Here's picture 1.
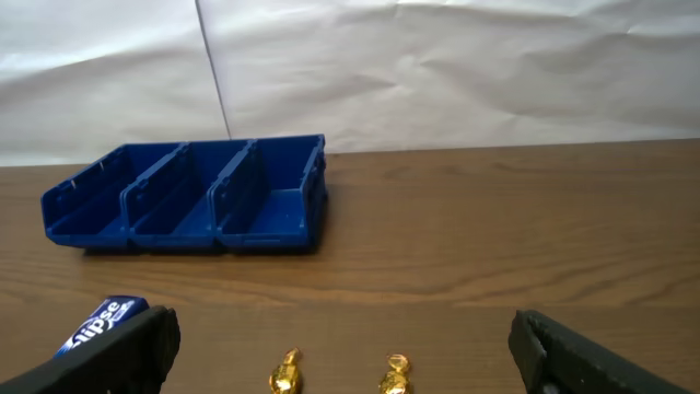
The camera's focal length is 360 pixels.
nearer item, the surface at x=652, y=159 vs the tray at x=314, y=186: tray at x=314, y=186
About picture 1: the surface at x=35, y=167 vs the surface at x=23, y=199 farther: surface at x=35, y=167
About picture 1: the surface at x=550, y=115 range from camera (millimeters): 550
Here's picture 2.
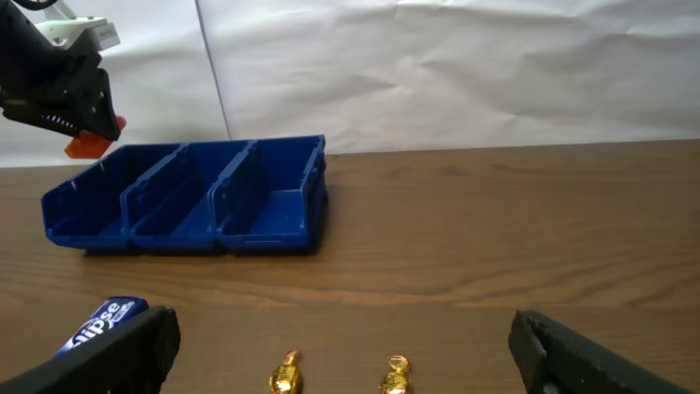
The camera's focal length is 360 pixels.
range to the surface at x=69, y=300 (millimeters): 361
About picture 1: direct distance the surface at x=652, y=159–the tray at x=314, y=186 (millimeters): 489
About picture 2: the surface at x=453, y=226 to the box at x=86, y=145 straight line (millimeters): 415
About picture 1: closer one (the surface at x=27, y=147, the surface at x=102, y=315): surface at x=102, y=315
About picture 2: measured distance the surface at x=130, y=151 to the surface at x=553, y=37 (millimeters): 615
